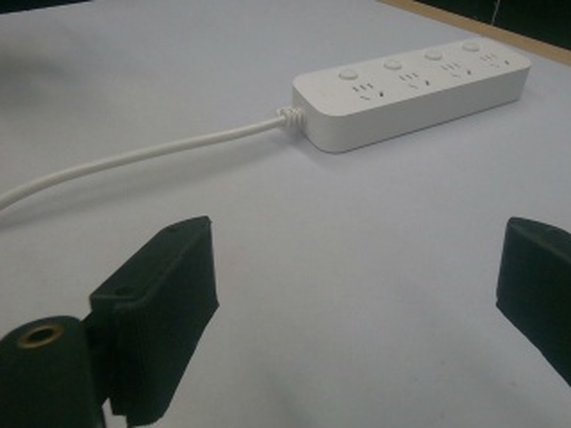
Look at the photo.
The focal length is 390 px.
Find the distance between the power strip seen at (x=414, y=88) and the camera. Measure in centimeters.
approx. 28 centimeters
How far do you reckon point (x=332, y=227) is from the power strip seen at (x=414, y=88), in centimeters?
approx. 13 centimeters
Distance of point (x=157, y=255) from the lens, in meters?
approx. 0.08 meters
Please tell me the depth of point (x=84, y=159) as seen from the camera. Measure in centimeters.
approx. 28 centimeters
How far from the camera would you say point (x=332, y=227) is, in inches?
approx. 9 inches
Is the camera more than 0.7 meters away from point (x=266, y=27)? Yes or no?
no
